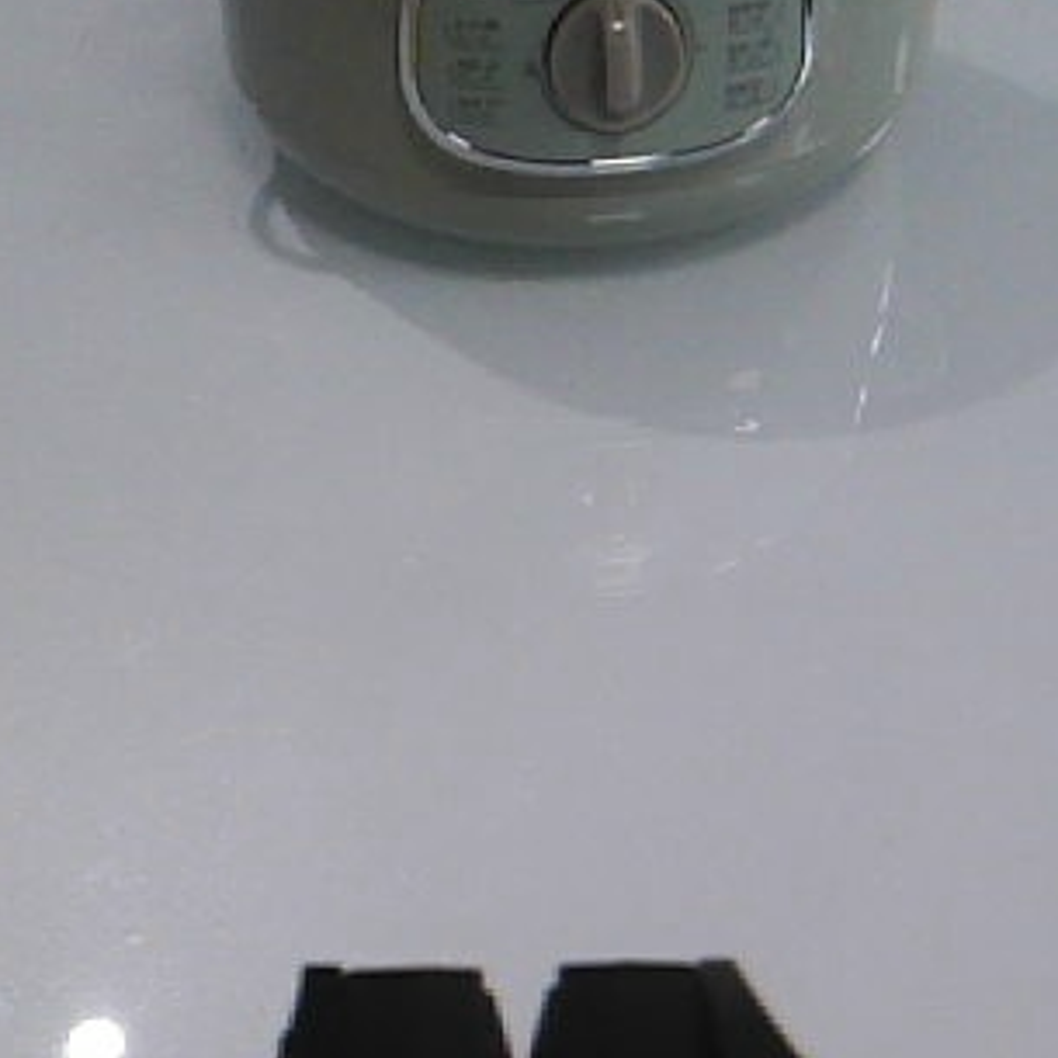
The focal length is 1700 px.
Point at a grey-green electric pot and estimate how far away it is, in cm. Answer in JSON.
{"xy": [508, 39], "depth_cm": 49.2}
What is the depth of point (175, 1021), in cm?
37.4
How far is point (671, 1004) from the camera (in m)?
0.112
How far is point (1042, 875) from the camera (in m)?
0.393
